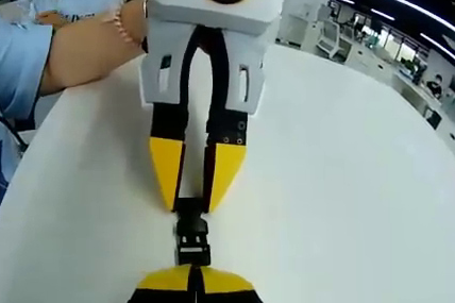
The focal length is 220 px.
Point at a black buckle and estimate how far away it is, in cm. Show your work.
Location: (192, 249)
Opposite edges: (175, 231), (207, 231)
Span in the image = 207 - 175 = 32 px
True span ≈ 2.2 cm
Distance from the camera = focal length × true span / span in the image = 220 × 2.2 / 32 = 15.1 cm
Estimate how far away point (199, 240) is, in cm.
14.5
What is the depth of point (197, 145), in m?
0.22
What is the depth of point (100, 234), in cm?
14.5
